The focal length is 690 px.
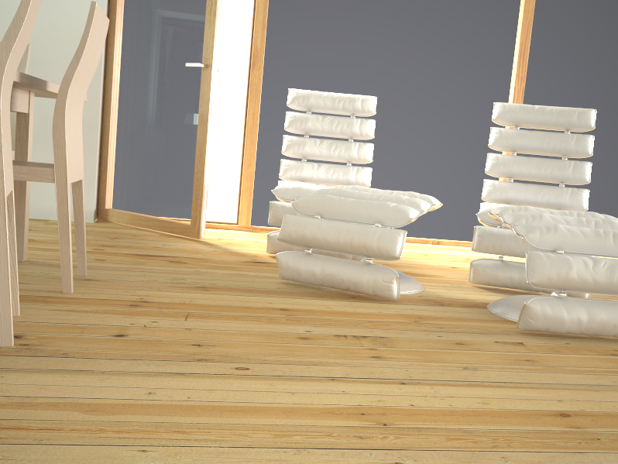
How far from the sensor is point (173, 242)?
12.8 ft

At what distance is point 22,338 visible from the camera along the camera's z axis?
1900 mm

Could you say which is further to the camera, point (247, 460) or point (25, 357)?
point (25, 357)

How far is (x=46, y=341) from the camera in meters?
1.89

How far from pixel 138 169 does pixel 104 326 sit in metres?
2.38

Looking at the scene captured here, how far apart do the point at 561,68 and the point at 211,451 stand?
4.47 meters

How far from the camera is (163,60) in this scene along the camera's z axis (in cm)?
415

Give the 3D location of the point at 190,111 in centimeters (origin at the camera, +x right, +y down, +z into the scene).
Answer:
(-69, -70, 404)

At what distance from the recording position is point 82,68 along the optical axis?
2.45m

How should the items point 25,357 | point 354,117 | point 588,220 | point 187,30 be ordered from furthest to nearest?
point 354,117, point 187,30, point 588,220, point 25,357

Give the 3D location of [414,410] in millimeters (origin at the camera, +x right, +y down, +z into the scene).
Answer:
(248, 419, 1602)

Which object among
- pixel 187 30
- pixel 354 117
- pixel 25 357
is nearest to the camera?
pixel 25 357

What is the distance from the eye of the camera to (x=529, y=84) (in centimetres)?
492

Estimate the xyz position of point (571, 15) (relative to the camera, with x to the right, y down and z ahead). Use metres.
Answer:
(1.90, -1.56, 4.91)

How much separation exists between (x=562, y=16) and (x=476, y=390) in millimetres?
3930

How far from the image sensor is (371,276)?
2.77m

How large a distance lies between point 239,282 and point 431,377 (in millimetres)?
1258

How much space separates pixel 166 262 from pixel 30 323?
1.23 meters

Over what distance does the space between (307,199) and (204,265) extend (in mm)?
622

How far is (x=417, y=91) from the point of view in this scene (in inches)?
189

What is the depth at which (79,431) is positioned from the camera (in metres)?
1.34

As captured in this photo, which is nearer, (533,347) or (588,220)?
(533,347)

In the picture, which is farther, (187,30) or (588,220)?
(187,30)
